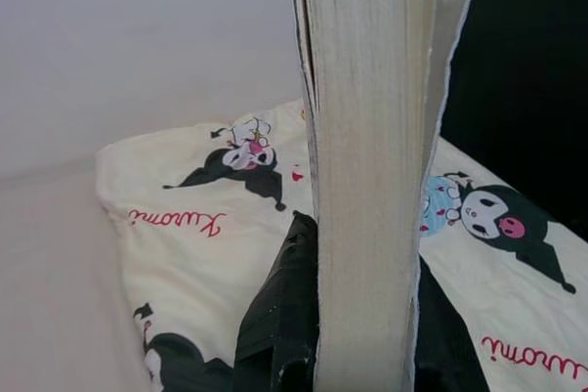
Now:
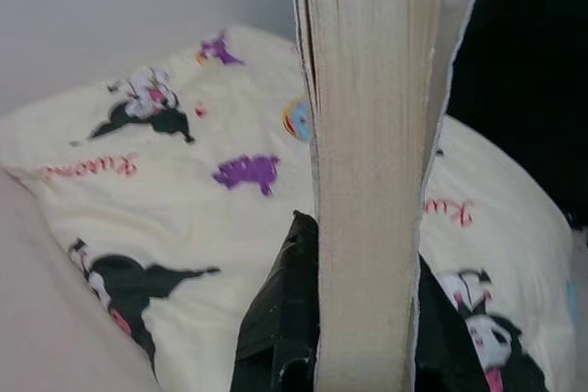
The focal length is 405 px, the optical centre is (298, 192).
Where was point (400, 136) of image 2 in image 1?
moved
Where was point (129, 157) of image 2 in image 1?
[215, 216]
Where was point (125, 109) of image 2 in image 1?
[222, 159]
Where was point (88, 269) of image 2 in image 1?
[148, 342]
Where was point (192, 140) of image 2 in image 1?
[284, 208]
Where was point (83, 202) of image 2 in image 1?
[160, 260]
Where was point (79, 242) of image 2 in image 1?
[147, 308]
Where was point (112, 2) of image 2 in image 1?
[233, 48]
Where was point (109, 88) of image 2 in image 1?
[212, 133]
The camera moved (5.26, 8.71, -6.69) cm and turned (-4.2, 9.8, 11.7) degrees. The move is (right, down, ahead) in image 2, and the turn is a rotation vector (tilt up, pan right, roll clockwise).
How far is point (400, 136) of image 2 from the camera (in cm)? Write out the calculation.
In image 1: it moved, so can't triangulate
Depth by eye ≈ 6.4 cm
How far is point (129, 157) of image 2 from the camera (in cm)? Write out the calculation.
In image 1: (215, 216)
Lens distortion: small
Corrected for the turn = (215, 216) rotated by (4.2, -9.8, -11.7) degrees = (144, 211)
Shift in y = 211 - 157 = 54 px
Pixels from centre = 211 - 192 = 19 px
Depth = (focal length × move down - pixels from centre × move ahead) / shift = (405 × 8.71 - 19 × (-6.69)) / 54 = (3527.55 - (-127.11)) / 54 = 3654.66 / 54 = 67.7 cm
